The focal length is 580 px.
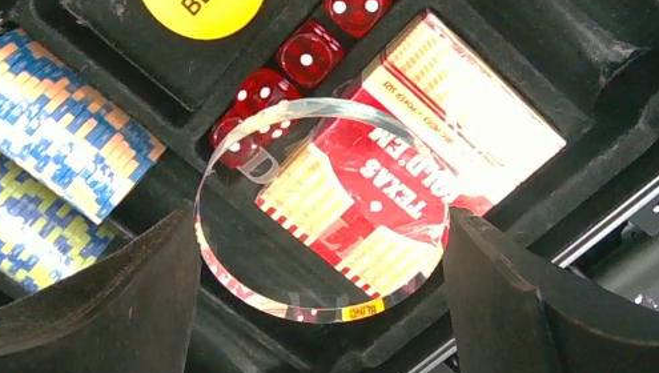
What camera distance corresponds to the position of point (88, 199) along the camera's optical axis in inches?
7.96

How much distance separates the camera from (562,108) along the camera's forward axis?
194 millimetres

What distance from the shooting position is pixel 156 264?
0.107 m

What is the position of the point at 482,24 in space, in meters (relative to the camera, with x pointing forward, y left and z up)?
(0.185, -0.050, 0.053)

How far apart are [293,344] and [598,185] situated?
0.140 m

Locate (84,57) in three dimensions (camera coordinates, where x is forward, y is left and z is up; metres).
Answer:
(0.203, 0.087, 0.046)

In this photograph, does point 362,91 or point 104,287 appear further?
point 362,91

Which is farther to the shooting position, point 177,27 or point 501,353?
point 177,27

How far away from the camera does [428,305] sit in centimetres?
21.6

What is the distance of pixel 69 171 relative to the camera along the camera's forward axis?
19.8 cm

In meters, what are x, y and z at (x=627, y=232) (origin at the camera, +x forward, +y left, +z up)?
(0.222, -0.115, -0.017)

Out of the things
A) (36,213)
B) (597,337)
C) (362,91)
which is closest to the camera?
(597,337)

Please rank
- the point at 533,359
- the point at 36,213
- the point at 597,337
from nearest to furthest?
the point at 597,337
the point at 533,359
the point at 36,213

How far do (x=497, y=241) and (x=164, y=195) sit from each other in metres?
0.164

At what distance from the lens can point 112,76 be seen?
0.674 ft

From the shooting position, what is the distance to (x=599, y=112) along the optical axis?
0.197 m

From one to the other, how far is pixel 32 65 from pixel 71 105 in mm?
19

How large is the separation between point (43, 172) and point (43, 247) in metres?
0.033

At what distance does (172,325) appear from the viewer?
0.119m

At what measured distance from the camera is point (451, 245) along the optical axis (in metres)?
0.138

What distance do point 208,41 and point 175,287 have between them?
12.0 cm

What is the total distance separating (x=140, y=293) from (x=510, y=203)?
142 mm

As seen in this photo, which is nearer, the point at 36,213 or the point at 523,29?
the point at 523,29
